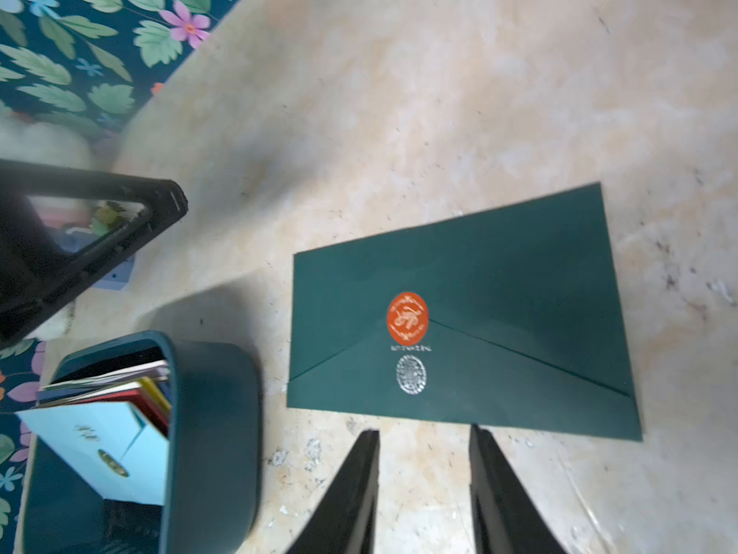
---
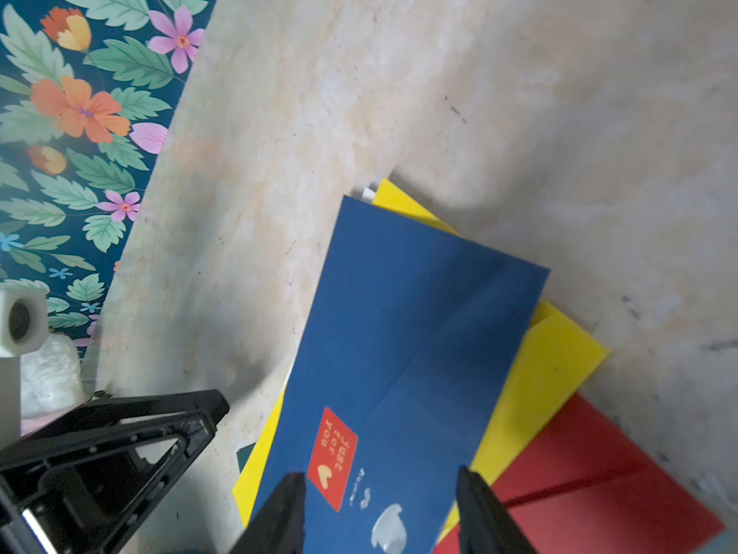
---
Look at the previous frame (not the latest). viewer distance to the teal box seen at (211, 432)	20.0 centimetres
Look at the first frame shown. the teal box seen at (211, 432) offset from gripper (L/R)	13.1 centimetres left
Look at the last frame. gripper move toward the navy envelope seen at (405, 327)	1.3 centimetres right / 2.2 centimetres up / 4.6 centimetres forward
